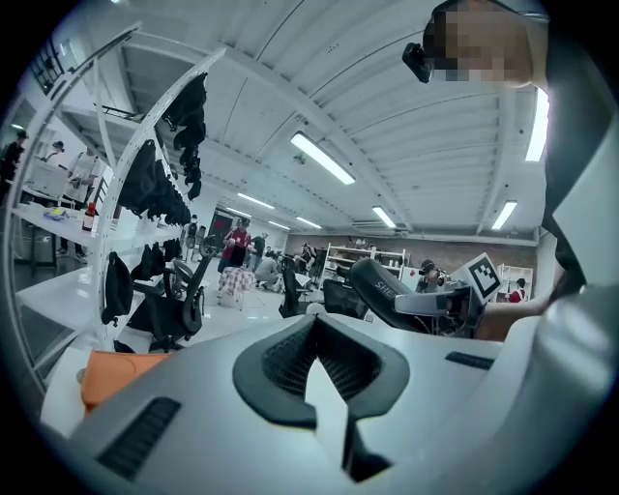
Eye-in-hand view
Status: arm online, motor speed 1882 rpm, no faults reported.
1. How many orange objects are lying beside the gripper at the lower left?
There is one orange object there.
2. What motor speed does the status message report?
The reported motor speed is 1882 rpm.
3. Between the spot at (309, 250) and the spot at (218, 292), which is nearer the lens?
the spot at (218, 292)
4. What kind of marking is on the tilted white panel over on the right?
It has a black and white square marker pattern, like a blocky code.
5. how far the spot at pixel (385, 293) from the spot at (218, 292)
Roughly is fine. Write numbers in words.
three hundred twenty-six centimetres
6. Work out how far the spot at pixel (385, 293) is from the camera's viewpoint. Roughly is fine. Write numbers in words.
twenty-one centimetres
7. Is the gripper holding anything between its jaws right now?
No, there is nothing between the gripper's jaws.
